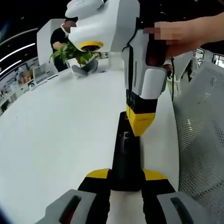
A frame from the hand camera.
The white worktop at <52, 130> closer than the black remote at <126, 153>?
A) No
B) Yes
A
Give the depth of the point at <68, 130> relative to the camera.
A) 19.9 cm
B) 29.7 cm
C) 44.3 cm
A
So how far is the white worktop at <52, 130> from the point at <205, 155>?
A) 10.8 cm
B) 6.5 cm
C) 17.9 cm
D) 29.9 cm
D
How far is the point at <68, 130> away from the black remote at <126, 153>?
A) 13.7 cm
B) 25.3 cm
A
Find the distance between the point at <180, 188> and the camera.
A) 4.6 cm
B) 22.7 cm
C) 7.9 cm
D) 13.4 cm
C
Give the 3D distance separating the point at <160, 126> and the point at <69, 137>.
A) 11.8 cm
B) 18.4 cm
B
How far away from the viewer does the point at <160, 126> sit?
A) 10.8 cm
B) 6.6 cm
C) 4.0 cm
D) 17.7 cm
D
Please determine how far apart the point at <89, 161> and the point at <169, 174> are.
A) 1.2 cm
B) 12.1 cm
C) 5.6 cm
D) 2.6 cm
B
